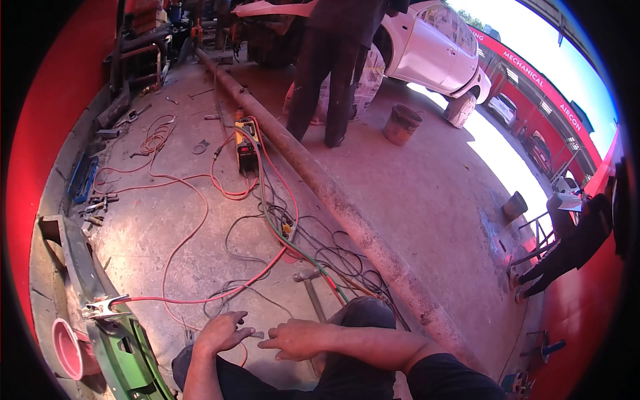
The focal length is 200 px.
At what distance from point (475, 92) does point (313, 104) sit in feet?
10.81

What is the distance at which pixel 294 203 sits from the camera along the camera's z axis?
107.6 cm

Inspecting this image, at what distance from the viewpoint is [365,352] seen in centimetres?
30.3

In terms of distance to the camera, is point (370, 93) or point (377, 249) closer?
point (377, 249)

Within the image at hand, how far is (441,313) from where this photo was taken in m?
0.63

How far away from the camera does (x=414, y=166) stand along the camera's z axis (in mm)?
1634

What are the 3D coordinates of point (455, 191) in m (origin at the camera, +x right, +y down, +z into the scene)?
(1.310, -0.160, 1.604)

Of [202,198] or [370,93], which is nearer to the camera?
[202,198]

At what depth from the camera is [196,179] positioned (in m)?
1.00

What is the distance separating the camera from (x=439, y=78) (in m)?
1.89

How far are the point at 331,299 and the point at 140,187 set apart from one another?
120.2 centimetres

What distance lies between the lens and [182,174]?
100.0cm

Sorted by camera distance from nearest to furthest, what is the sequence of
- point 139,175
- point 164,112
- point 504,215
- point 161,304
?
1. point 161,304
2. point 139,175
3. point 164,112
4. point 504,215

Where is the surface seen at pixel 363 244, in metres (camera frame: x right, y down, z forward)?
(0.184, 0.142, 0.788)

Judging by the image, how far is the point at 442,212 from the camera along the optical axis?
1378 mm

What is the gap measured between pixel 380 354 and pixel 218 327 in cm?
32.6

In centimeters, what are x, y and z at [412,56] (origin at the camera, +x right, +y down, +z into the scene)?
(93.7, -149.1, 141.7)

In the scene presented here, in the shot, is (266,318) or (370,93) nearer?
(266,318)

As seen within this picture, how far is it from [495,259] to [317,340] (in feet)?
5.95

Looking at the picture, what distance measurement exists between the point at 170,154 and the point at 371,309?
1.37 m

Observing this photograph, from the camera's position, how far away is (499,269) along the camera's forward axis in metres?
1.17

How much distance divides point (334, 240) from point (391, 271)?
14.33 inches

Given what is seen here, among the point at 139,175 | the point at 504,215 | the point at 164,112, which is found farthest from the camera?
the point at 504,215
